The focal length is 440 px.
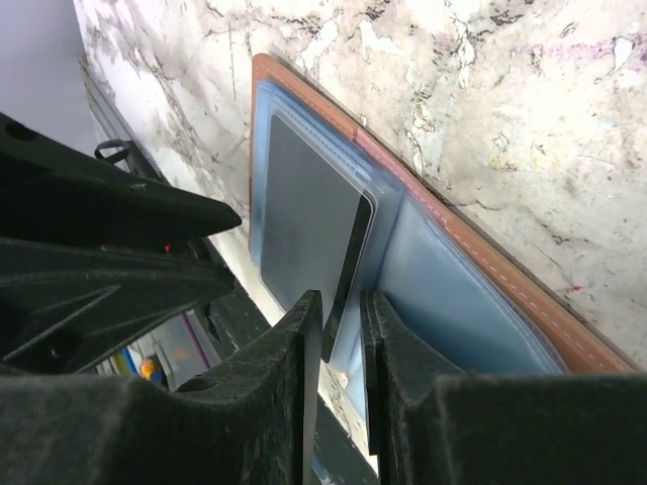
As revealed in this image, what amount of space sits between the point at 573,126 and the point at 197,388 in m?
0.081

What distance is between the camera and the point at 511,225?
0.319 ft

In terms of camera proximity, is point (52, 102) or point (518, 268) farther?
point (52, 102)

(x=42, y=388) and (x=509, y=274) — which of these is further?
(x=509, y=274)

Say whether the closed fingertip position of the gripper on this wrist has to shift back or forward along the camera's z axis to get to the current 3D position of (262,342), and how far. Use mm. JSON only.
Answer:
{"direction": "back", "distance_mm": 49}

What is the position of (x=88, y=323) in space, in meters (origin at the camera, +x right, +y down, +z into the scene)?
(-0.088, 0.031, 0.173)

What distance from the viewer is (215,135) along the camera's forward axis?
242mm

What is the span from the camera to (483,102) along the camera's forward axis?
0.094m

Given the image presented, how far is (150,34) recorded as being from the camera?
29.0 centimetres

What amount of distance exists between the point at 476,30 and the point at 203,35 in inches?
6.45

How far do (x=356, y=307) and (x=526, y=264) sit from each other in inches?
2.52

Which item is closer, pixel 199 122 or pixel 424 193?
pixel 424 193

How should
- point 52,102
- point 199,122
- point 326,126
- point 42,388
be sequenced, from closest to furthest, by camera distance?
point 42,388 < point 326,126 < point 199,122 < point 52,102

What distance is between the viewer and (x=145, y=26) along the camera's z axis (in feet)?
0.961

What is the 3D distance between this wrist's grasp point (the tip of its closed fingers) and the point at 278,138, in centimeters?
6.0

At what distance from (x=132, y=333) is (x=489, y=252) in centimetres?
13.7

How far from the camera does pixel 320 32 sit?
5.38 inches

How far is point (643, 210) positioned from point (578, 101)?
0.023 metres

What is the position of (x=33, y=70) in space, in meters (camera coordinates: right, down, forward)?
(-0.337, -0.202, 0.542)

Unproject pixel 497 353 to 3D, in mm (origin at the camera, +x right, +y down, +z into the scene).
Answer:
(42, 26, 100)

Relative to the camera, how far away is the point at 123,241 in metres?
0.154

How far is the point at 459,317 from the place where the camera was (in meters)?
0.110

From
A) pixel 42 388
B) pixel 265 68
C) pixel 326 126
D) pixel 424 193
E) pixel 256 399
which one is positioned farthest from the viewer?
pixel 265 68

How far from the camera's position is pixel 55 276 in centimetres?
15.0

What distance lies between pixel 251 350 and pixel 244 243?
0.166m

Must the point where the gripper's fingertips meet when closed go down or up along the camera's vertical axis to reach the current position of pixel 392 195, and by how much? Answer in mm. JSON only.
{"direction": "up", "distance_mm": 32}

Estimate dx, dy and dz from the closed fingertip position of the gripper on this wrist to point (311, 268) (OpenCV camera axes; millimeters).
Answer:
(-11, -10, 11)
